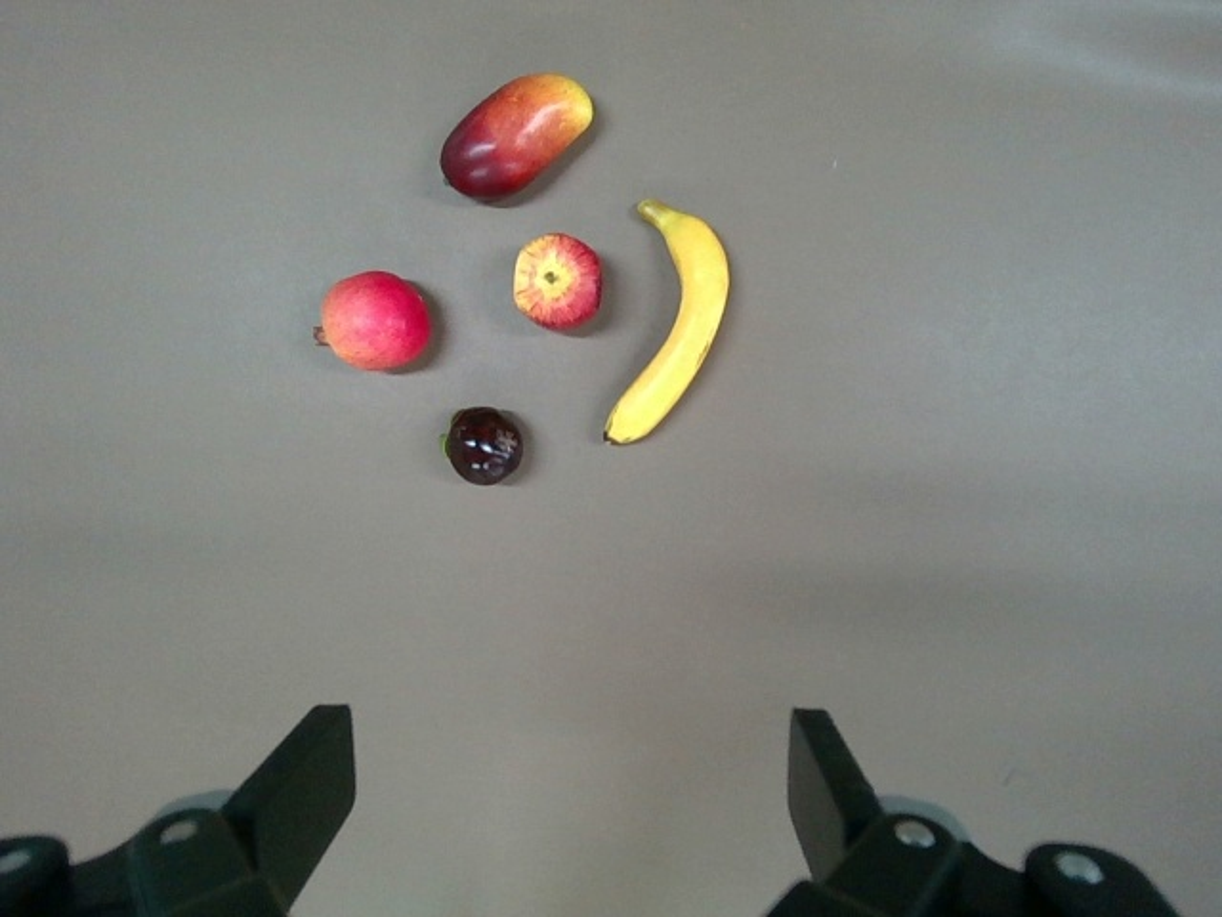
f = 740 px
Verify: width of the small dark fruit at (x=482, y=444) > 4 centimetres? Reply YES or NO.
Answer: YES
For a two-finger grasp, how wide is the plain red round fruit at (x=375, y=325)?
Answer: About 7.9 centimetres
teleop here, will the apple at (x=558, y=272) fit between the pads at 4 centimetres open? Reply YES or NO.
Answer: NO
Estimate how far the apple at (x=558, y=272) lies from the small dark fruit at (x=482, y=444) in the physical scene.
Answer: About 14.0 centimetres
What's the 3D distance the banana at (x=697, y=253) to the plain red round fruit at (x=375, y=325)?
Answer: About 24.5 centimetres
